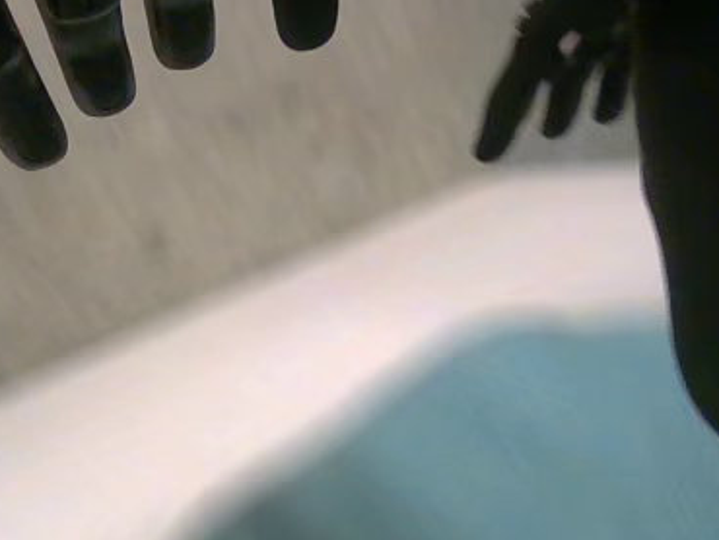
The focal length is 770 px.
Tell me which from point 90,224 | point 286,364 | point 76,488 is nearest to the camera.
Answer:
point 76,488

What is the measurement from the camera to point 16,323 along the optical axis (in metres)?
0.624

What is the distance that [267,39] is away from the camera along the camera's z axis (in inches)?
29.66

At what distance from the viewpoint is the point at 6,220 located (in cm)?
61.7

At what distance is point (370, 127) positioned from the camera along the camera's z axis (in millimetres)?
837

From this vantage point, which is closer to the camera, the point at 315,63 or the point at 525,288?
the point at 525,288

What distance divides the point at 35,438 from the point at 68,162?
24.9 cm

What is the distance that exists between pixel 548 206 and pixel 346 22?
0.926 feet

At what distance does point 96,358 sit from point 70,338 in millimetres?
32

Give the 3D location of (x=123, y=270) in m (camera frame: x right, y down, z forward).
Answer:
(-0.212, 0.001, 0.678)

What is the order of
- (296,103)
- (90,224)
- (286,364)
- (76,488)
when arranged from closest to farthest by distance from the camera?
(76,488), (286,364), (90,224), (296,103)

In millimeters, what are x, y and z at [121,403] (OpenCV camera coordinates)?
(-171, 96, 536)

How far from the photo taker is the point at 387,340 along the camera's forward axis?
1.797 ft

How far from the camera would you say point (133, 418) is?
19.88 inches

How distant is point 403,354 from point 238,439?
0.432ft

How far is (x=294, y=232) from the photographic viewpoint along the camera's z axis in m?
0.787

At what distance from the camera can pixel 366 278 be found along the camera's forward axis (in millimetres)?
686

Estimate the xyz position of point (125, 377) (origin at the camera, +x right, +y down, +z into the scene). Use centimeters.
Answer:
(-18.2, 8.4, 58.1)

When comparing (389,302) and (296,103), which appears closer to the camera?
(389,302)

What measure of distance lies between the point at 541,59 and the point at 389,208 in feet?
1.855

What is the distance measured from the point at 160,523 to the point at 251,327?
0.263m

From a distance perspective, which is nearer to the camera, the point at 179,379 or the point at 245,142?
the point at 179,379

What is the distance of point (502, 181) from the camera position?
2.923ft
